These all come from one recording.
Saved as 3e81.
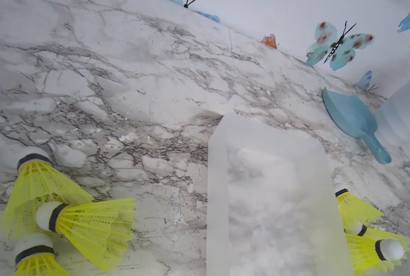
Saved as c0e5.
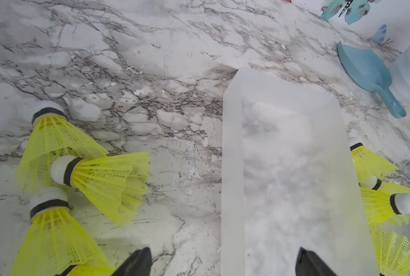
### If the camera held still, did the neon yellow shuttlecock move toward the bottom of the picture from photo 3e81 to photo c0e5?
No.

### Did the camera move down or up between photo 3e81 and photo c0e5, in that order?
Down.

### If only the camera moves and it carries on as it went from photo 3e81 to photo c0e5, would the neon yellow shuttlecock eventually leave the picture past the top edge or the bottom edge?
The top edge.

